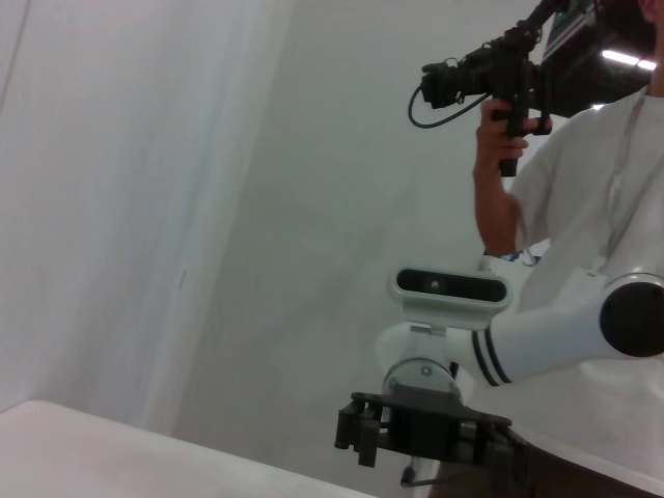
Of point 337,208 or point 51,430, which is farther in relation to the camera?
point 337,208

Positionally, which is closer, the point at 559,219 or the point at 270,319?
the point at 559,219

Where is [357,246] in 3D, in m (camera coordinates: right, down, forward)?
(0.080, -0.014, 1.573)

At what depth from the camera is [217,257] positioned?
1.49m

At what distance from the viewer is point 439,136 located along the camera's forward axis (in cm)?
156.9

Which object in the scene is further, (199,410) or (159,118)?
(199,410)

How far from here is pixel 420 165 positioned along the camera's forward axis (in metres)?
1.57

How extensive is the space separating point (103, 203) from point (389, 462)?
43.05 inches

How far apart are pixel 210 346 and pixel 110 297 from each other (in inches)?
26.67

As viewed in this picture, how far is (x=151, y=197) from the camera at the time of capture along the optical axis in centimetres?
94.7

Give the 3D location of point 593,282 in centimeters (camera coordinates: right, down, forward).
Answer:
(37.7, 4.3, 89.6)

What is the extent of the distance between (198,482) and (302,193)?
3.067ft

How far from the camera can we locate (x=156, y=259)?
1.05 metres

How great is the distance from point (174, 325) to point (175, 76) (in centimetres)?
56.7

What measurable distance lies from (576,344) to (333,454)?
1018 mm

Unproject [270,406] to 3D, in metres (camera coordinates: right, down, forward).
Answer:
(-0.137, 0.385, 1.578)

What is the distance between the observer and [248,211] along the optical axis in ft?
5.10

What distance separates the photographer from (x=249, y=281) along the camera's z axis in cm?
156.2

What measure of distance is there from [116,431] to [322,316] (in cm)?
81.9

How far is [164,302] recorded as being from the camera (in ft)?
3.84

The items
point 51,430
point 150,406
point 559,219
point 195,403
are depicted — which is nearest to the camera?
point 51,430

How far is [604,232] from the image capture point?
35.54 inches

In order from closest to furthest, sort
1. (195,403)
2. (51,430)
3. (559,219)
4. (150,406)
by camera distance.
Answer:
1. (51,430)
2. (559,219)
3. (150,406)
4. (195,403)
